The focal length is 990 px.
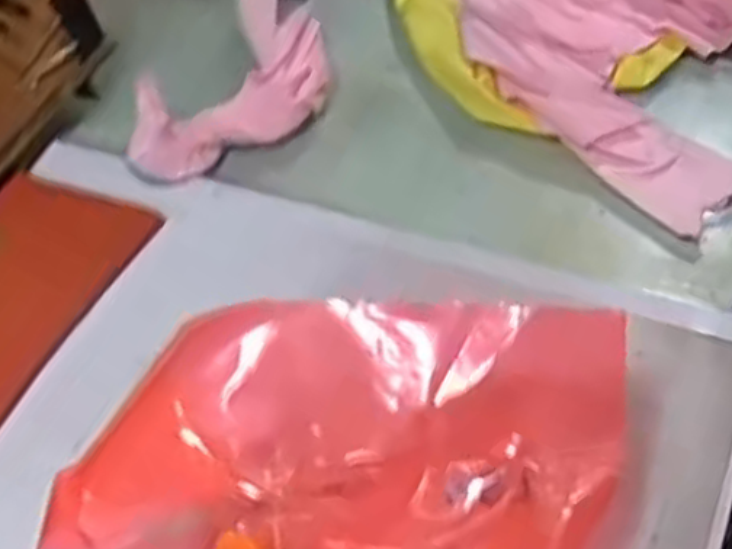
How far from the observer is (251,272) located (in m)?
0.530

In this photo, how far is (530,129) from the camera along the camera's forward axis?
1.786 feet

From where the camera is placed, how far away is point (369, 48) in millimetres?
619

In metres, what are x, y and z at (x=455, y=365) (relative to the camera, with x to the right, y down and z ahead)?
(0.035, 0.035, 0.379)

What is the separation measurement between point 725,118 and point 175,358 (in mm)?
335

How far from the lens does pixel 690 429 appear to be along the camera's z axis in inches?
16.38

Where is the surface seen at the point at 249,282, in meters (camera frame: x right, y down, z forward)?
(-0.057, 0.004, 0.530)

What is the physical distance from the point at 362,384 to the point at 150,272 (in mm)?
189

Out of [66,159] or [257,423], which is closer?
[257,423]

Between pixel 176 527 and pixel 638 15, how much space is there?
394 mm

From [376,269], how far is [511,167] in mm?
96

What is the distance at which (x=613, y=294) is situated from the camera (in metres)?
0.475

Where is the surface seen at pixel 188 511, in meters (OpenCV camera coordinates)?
(-0.061, 0.085, 0.372)

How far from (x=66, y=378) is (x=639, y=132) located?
310mm

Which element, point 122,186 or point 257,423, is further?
point 122,186

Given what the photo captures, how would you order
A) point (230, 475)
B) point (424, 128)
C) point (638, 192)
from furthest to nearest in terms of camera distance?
point (424, 128) > point (638, 192) > point (230, 475)

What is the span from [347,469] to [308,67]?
28.8 cm

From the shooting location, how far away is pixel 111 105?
0.625 m

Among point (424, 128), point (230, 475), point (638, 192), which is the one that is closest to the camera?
point (230, 475)

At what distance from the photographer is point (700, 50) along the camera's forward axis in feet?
1.831

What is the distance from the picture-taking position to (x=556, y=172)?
20.81 inches

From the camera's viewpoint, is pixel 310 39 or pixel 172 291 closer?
pixel 172 291

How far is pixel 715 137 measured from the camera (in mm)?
532
